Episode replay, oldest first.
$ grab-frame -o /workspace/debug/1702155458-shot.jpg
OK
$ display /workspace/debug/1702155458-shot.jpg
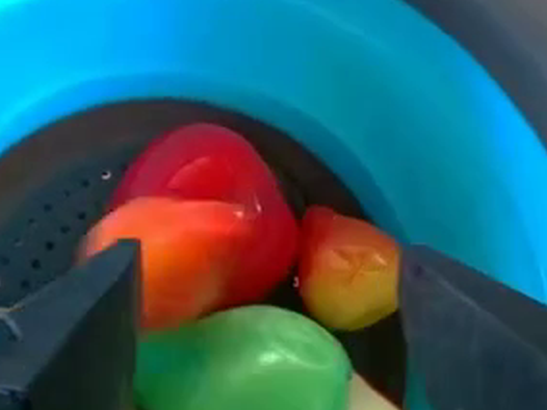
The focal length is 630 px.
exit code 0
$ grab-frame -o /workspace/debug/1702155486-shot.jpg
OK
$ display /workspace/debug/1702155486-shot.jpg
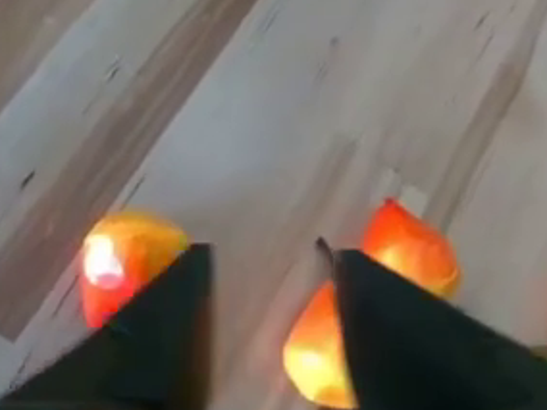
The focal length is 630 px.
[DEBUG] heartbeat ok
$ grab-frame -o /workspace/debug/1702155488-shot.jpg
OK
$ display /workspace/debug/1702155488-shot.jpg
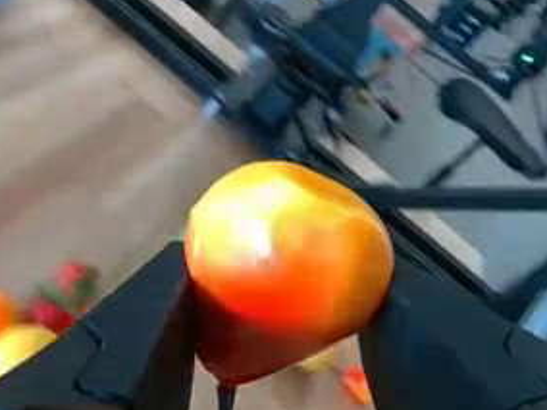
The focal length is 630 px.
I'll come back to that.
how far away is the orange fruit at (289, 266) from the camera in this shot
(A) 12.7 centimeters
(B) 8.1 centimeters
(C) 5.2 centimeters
(B)
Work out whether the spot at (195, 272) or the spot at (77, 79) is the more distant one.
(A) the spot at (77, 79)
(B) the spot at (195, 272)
(A)
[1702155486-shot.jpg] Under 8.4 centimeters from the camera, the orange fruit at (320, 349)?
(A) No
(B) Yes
(A)
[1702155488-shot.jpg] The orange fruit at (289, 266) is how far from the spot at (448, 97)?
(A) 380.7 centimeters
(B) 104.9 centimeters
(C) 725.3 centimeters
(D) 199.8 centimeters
(D)
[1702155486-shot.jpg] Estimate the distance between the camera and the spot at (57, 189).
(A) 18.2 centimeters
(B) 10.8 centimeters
(A)
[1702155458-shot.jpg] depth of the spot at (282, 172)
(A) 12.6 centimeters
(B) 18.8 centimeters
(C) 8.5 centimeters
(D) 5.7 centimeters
(B)
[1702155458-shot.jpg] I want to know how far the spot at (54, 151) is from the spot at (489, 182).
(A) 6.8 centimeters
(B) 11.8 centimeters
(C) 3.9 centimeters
(B)
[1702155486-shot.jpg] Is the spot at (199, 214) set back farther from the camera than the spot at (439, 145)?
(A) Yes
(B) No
(B)
